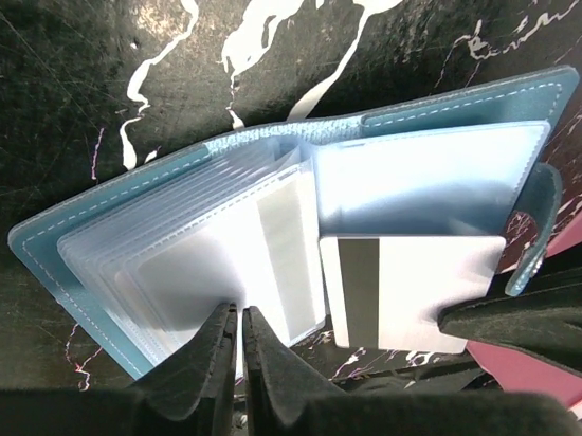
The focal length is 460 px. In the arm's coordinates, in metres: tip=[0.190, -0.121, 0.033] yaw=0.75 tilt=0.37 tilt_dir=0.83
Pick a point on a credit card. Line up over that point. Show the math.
Credit card: at (412, 286)
Spot straight below the gripper: (212, 261)
Gap right in the picture ≈ 0.062 m
Gap up in the picture ≈ -0.002 m
Picture right, in the arm's axes = (cos(yaw), sin(yaw)) = (cos(0.75), sin(0.75)) = (0.732, 0.682)
Picture up, in the arm's axes = (-sin(yaw), cos(yaw)) = (-0.682, 0.732)
Move = gap right × picture right + gap up × picture up = 0.062 × (0.732, 0.682) + (-0.002) × (-0.682, 0.732) = (0.047, 0.041) m
Target = tip + move = (0.190, -0.121) + (0.047, 0.041) = (0.237, -0.080) m
Distance to move = √(0.047² + 0.041²) = 0.062 m
Lined up to begin with (within 0.02 m)? 0.062 ≥ 0.02, so no
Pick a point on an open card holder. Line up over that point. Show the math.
Open card holder: at (439, 116)
Spot straight below the gripper: (212, 261)
Gap right in the picture ≈ 0.059 m
Gap up in the picture ≈ 0.059 m
Picture right, in the arm's axes = (cos(yaw), sin(yaw)) = (cos(0.75), sin(0.75)) = (0.732, 0.682)
Picture up, in the arm's axes = (-sin(yaw), cos(yaw)) = (-0.682, 0.732)
Move = gap right × picture right + gap up × picture up = 0.059 × (0.732, 0.682) + 0.059 × (-0.682, 0.732) = (0.003, 0.083) m
Target = tip + move = (0.190, -0.121) + (0.003, 0.083) = (0.193, -0.038) m
Distance to move = √(0.003² + 0.083²) = 0.083 m
Lined up to begin with (within 0.02 m)? 0.083 ≥ 0.02, so no
